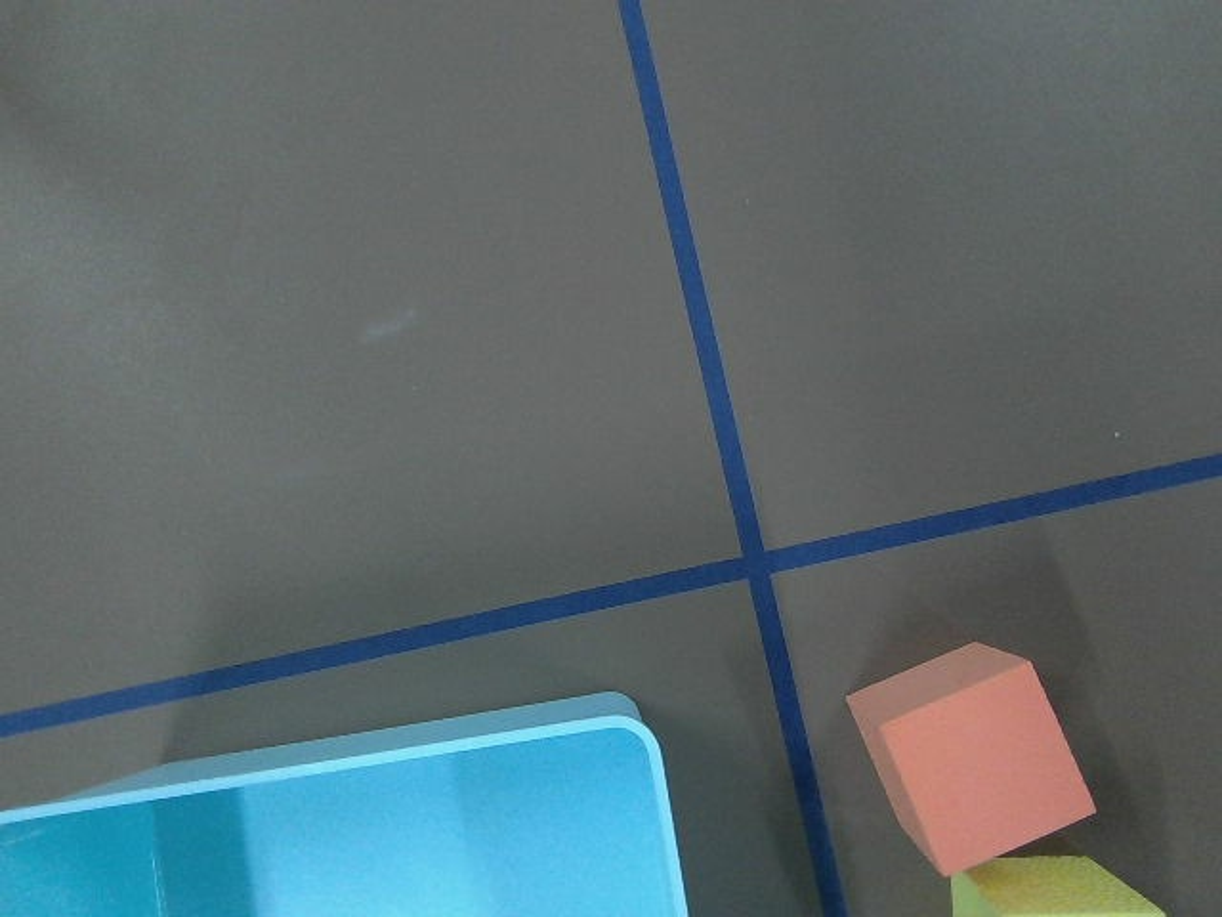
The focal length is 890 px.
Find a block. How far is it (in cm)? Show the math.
Location: (961, 730)
Edge pixels: (930, 661), (1012, 849)
Apparent size = √((1012 - 930)² + (849 - 661)²) = 205 px
True size ≈ 7.8 cm
Distance from the camera = focal length × true size / apparent size = 890 × 7.8 / 205 = 33.9 cm
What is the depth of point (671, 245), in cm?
41.2
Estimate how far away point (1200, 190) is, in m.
0.41
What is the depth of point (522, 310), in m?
0.41
